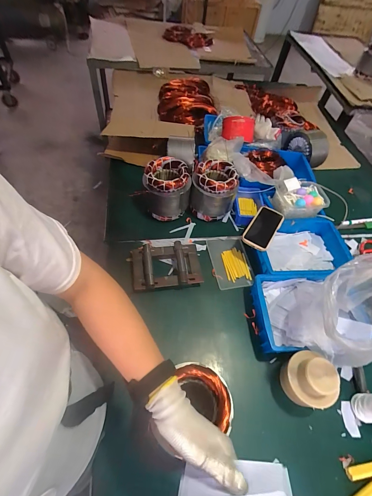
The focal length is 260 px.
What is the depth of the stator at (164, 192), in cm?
84.3
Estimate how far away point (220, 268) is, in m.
0.80
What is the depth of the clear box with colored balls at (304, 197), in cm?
86.2
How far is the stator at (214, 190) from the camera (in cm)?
85.9
